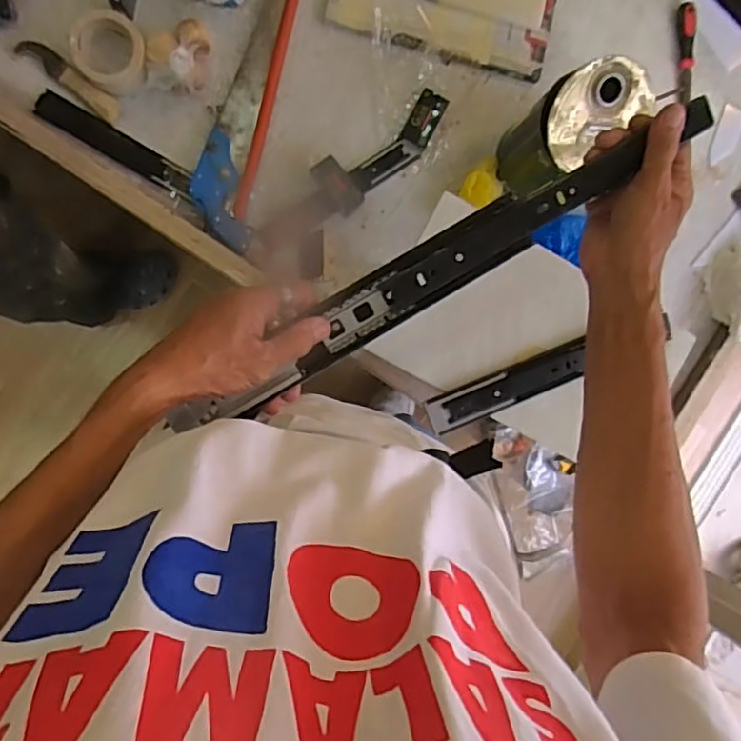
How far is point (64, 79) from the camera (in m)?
0.944
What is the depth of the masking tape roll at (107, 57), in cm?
94.4
